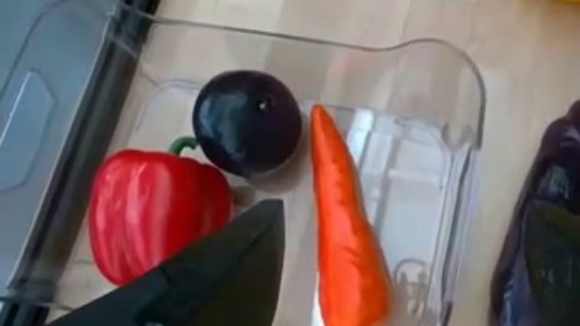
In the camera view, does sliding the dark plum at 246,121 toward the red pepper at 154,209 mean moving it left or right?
left
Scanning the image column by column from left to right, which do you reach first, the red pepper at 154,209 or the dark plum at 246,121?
the red pepper
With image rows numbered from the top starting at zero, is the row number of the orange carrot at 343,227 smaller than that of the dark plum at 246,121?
no
